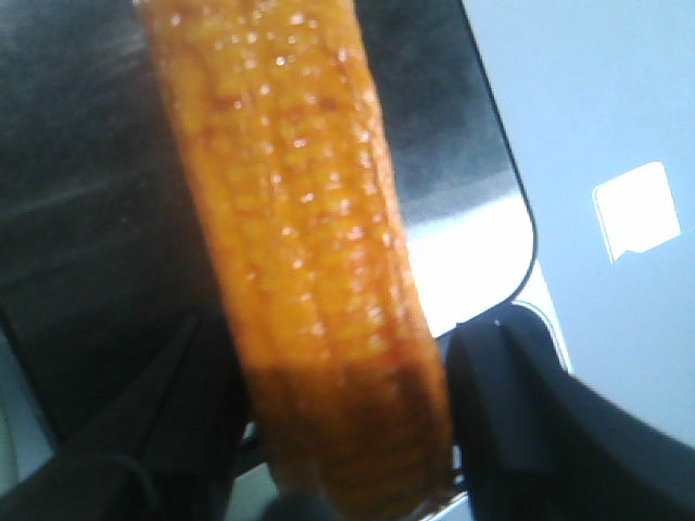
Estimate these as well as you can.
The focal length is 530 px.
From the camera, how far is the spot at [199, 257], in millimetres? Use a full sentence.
The camera is separated from the spot at [199, 257] by 127 millimetres.
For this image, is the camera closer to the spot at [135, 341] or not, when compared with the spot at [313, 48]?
no
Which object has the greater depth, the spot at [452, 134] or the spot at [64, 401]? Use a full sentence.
Of the spot at [452, 134] and the spot at [64, 401], the camera is farther from the spot at [452, 134].
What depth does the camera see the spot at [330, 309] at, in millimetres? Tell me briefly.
The spot at [330, 309] is at a depth of 90 millimetres.
